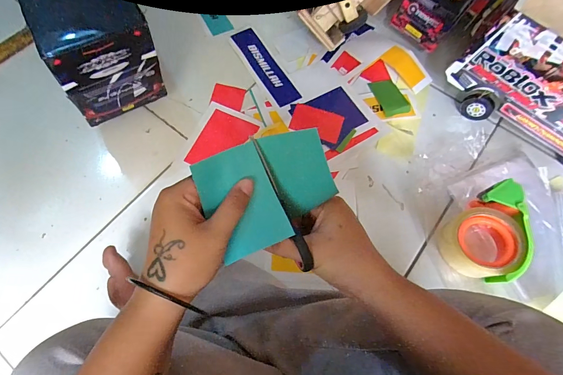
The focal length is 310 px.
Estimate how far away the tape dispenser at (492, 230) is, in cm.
46.2
